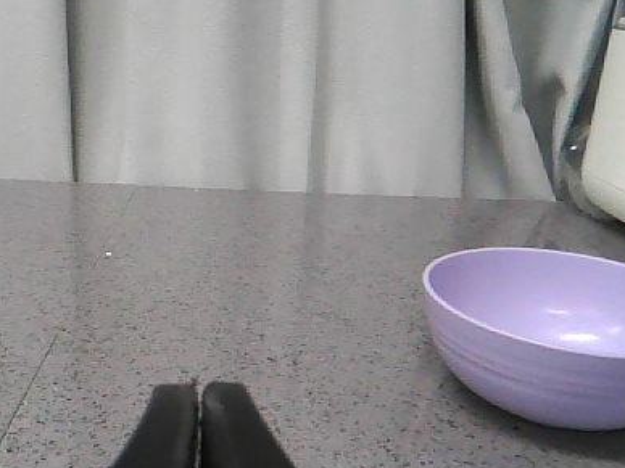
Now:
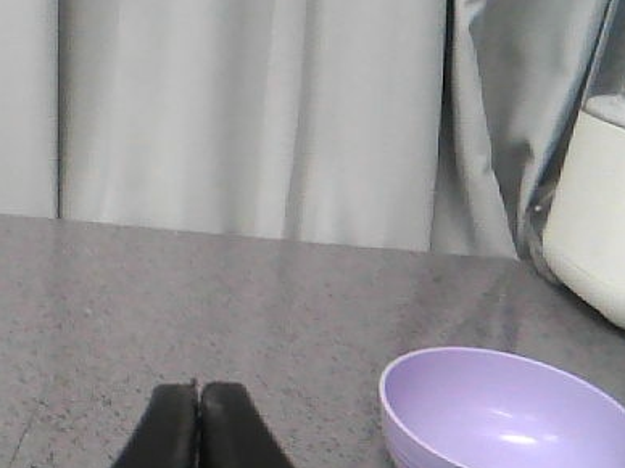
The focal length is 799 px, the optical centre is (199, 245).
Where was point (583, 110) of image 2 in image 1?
[616, 28]
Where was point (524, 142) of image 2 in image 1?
[554, 76]
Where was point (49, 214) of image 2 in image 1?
[65, 175]
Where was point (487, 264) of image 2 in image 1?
[524, 206]
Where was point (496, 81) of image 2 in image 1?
[522, 13]
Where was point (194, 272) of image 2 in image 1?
[217, 221]
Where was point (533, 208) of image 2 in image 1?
[569, 147]
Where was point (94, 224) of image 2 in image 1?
[111, 185]
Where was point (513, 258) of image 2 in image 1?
[551, 200]
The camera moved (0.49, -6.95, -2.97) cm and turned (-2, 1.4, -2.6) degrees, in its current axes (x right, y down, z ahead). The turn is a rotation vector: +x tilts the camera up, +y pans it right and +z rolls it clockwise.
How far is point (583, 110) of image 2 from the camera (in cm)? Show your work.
In image 1: (616, 28)
Lens distortion: small
Corrected for the turn = (616, 28) rotated by (2, -1.4, 2.6) degrees = (605, 19)
Disparity in y = 19 - 110 = -91 px
Pixels from centre = 19 - 245 = -226 px
Depth = (focal length * move down - pixels from centre * move ahead) / disparity = (799 * (-6.95) - (-226) * (-2.97)) / (-91) = (-5553.05 - 671.22) / (-91) = -6224.27 / (-91) = 68.4 cm
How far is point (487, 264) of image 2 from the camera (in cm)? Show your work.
In image 1: (524, 206)
Lens distortion: small
Corrected for the turn = (524, 206) rotated by (2, -1.4, 2.6) degrees = (504, 193)
Disparity in y = 193 - 264 = -71 px
Pixels from centre = 193 - 245 = -52 px
Depth = (focal length * move down - pixels from centre * move ahead) / disparity = (799 * (-6.95) - (-52) * (-2.97)) / (-71) = (-5553.05 - 154.44) / (-71) = -5707.49 / (-71) = 80.4 cm
